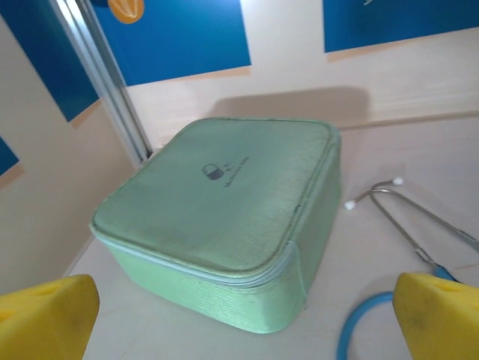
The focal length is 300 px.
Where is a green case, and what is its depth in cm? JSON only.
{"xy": [225, 217], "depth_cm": 27.3}
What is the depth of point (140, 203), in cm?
31.7
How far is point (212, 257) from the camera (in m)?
0.239
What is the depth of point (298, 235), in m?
0.247
